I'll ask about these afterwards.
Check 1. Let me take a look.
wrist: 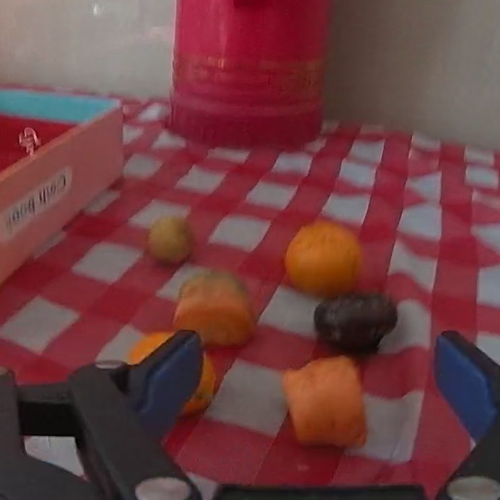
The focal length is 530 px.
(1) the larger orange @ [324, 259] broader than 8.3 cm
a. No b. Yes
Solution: a. No
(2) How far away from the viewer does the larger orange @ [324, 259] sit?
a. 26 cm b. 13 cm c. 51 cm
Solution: a. 26 cm
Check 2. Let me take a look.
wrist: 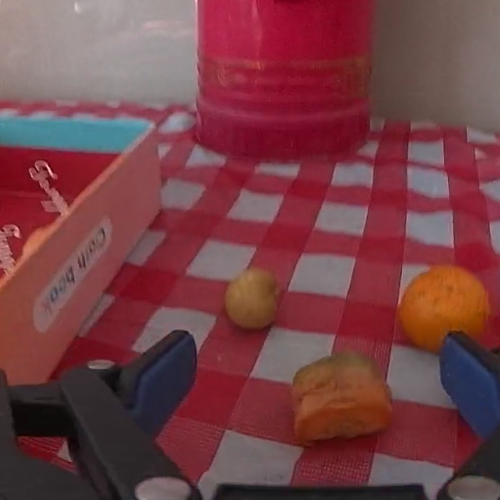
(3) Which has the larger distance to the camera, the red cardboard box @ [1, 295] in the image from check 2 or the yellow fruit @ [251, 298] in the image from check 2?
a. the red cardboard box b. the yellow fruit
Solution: b. the yellow fruit
